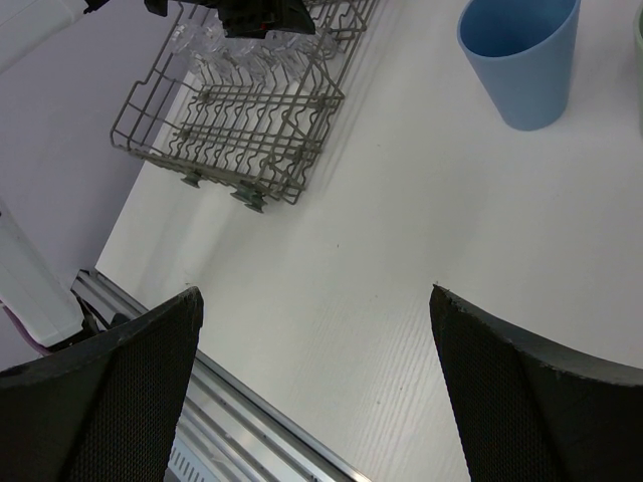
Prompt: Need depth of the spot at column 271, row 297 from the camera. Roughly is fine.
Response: 0.51 metres or so.

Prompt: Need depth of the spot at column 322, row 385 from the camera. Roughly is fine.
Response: 0.44 metres or so.

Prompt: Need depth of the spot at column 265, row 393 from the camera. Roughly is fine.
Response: 0.47 metres or so.

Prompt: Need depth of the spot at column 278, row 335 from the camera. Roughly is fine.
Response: 0.49 metres or so.

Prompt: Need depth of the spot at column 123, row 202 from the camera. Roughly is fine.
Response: 0.85 metres or so.

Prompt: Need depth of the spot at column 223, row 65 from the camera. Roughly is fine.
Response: 0.65 metres or so.

